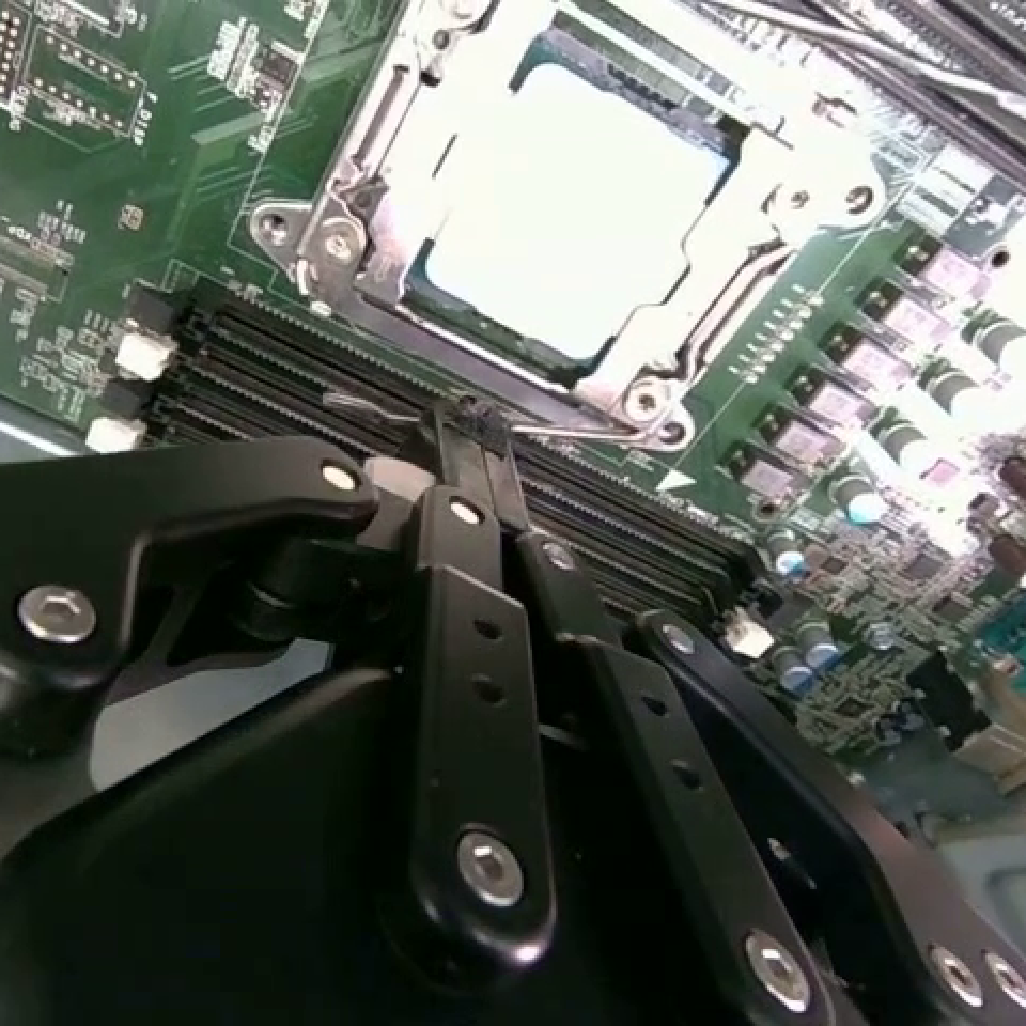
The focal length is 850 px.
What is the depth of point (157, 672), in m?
0.098
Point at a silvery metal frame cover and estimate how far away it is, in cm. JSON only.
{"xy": [693, 229], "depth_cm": 15.3}
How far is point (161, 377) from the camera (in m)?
0.167
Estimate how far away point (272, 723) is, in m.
0.078
